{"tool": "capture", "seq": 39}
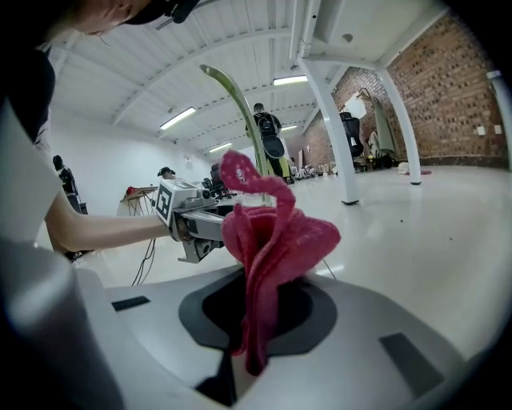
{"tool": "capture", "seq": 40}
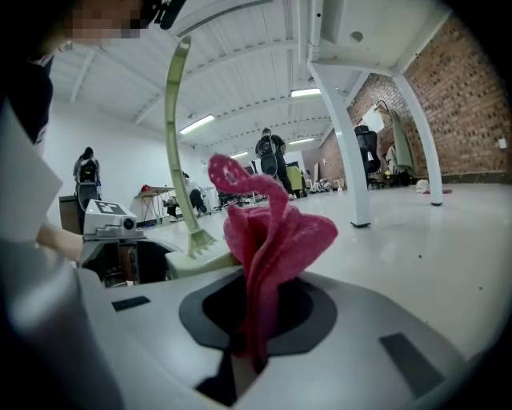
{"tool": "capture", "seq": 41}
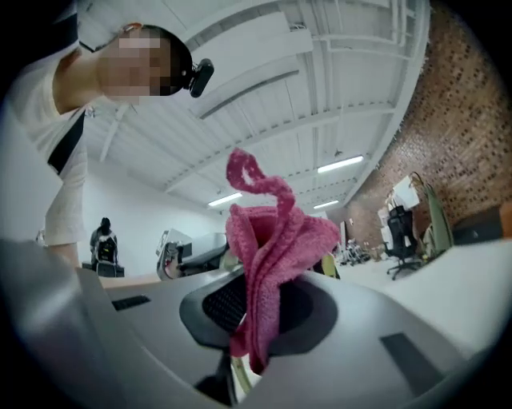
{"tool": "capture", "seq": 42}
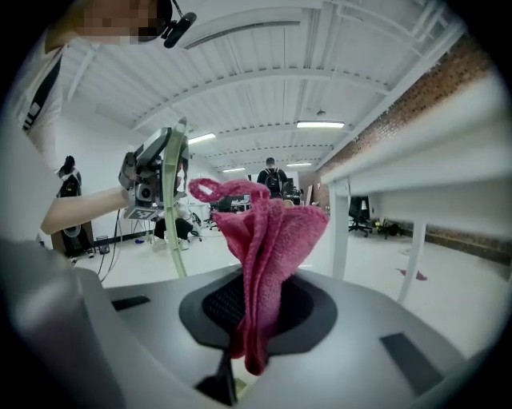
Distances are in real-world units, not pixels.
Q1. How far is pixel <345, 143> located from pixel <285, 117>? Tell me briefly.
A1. Roughly 7.1 ft.

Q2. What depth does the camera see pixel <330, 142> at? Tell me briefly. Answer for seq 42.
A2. Approximately 12.8 ft.

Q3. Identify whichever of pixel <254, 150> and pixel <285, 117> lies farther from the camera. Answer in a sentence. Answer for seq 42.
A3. Pixel <254, 150> is further.

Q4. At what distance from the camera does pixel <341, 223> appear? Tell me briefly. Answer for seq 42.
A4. Close to 1.2 ft.

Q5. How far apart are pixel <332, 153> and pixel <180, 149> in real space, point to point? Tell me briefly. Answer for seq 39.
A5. Around 19.6 ft, point to point.

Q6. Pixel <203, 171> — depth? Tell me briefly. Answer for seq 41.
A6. 8.5 ft.

